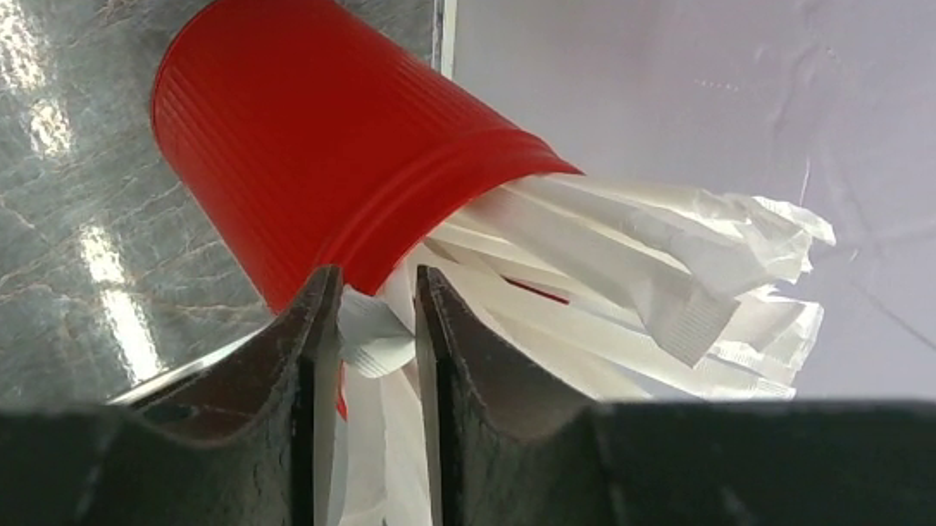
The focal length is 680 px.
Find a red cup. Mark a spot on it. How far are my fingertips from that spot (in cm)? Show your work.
Where the fingertips would meet: pixel (377, 280), depth ≈ 14.9 cm
Red cup: pixel (323, 145), depth ≈ 20.3 cm
Ahead = object depth - fingertip depth = 20.3 - 14.9 = 5.4 cm
Right of the fingertips ≈ -1.7 cm
Down from the fingertips ≈ -3.3 cm
Total distance = sqrt(ahead^2 + right^2 + down^2) = sqrt(5.4^2 + (-1.7)^2 + (-3.3)^2) = 6.6 cm
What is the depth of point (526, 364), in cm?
9.1
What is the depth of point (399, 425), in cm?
18.8
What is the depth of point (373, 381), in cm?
18.4
